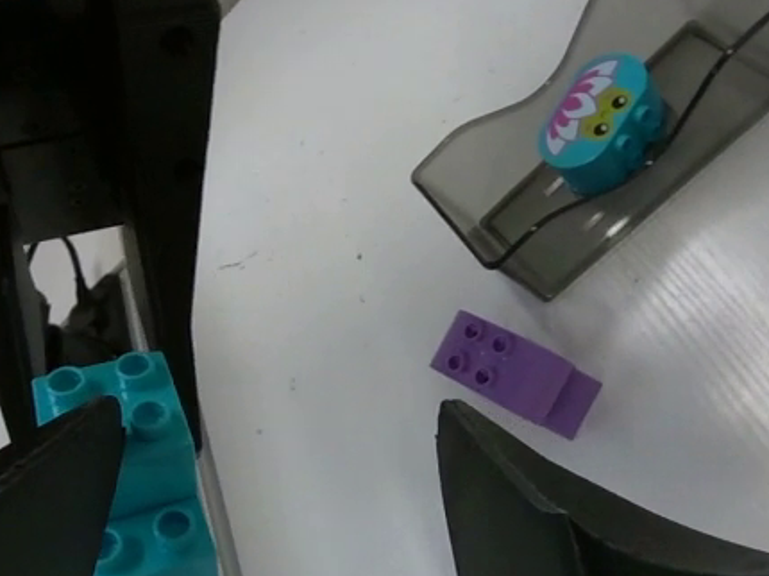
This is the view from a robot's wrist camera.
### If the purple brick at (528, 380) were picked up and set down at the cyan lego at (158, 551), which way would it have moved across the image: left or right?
left

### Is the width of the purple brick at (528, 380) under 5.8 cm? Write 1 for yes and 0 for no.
1

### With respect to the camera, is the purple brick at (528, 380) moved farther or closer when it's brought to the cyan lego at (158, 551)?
closer

